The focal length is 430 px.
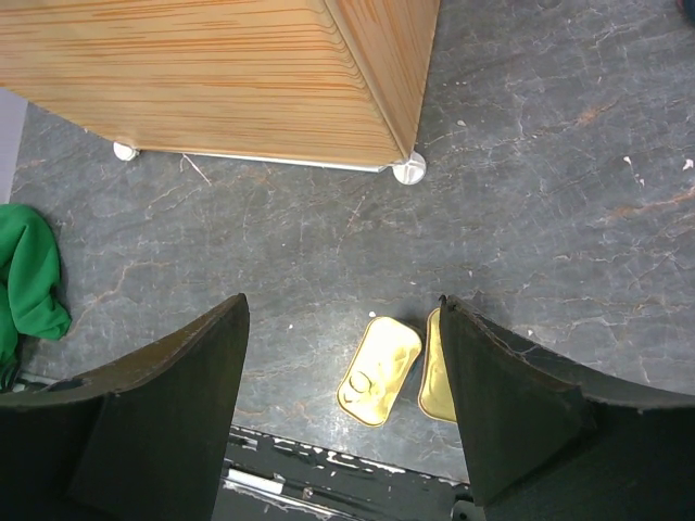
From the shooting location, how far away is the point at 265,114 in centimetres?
38.3

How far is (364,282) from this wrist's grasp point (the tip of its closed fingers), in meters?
0.319

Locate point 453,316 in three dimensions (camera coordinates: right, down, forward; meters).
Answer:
(0.033, 0.017, 0.132)

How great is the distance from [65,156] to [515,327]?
2.268 feet

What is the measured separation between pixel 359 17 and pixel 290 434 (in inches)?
16.21

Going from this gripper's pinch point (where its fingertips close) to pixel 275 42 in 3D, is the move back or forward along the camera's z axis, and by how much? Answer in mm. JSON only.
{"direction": "forward", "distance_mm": 113}

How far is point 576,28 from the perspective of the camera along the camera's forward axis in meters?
0.426

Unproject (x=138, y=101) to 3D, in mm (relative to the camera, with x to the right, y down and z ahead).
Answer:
(-201, -155, 405)

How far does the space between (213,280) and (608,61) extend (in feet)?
1.622

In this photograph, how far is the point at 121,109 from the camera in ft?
1.427

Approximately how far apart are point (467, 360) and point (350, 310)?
1.162 feet

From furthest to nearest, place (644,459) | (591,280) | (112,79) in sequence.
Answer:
(591,280)
(112,79)
(644,459)

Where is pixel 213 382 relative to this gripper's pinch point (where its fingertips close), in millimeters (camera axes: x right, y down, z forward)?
(-32, 14, -42)

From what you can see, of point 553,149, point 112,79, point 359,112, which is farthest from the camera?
point 553,149

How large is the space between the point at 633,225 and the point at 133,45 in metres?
0.443

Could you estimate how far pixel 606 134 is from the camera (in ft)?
1.326

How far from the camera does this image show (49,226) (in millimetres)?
647

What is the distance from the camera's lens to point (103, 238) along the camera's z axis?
0.607 meters

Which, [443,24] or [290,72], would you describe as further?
[443,24]

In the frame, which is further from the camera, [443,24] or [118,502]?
[443,24]

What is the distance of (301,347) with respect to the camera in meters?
0.482

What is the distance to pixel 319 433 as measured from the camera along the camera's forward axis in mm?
462

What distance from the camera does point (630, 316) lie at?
37.9 centimetres

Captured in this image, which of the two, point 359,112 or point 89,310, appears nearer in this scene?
point 359,112

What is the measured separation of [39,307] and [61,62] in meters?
0.382

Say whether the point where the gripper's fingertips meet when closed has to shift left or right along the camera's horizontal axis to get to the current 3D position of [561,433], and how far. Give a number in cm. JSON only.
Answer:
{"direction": "right", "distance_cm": 3.6}

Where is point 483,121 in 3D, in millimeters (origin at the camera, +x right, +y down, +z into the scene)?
(144, -149, 445)
